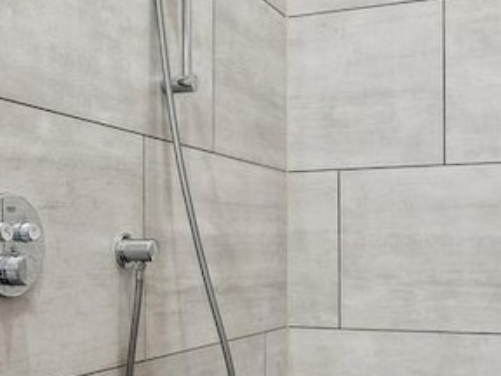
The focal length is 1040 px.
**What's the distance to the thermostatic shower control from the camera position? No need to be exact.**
1.5 m

